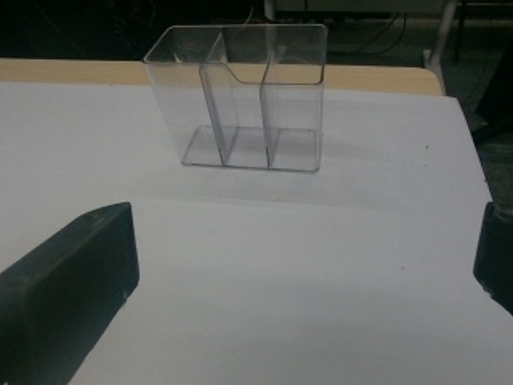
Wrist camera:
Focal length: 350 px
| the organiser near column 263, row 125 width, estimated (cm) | 12.4 |
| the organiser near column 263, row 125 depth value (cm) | 26.2 |
